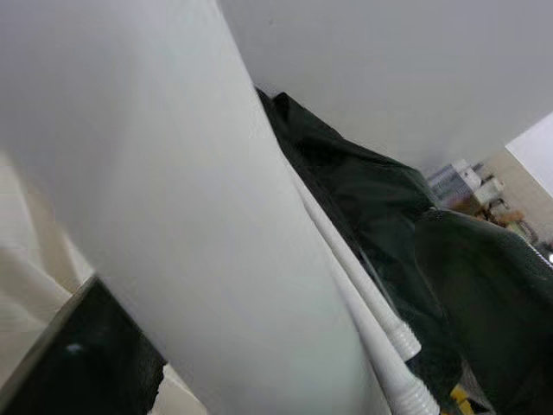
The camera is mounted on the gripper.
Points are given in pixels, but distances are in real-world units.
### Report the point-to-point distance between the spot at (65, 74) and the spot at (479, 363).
9 centimetres.

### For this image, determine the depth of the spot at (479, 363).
7 centimetres.

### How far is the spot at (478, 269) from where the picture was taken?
7 centimetres.

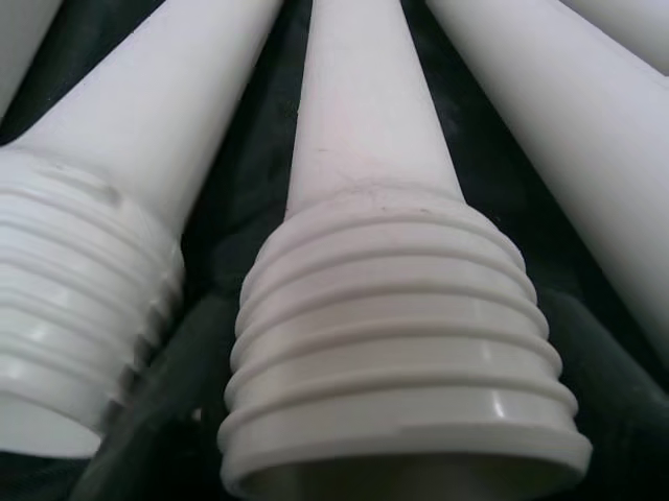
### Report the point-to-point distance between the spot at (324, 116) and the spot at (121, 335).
6 centimetres.

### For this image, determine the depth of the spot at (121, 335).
7 centimetres.

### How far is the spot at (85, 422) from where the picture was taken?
6 centimetres.

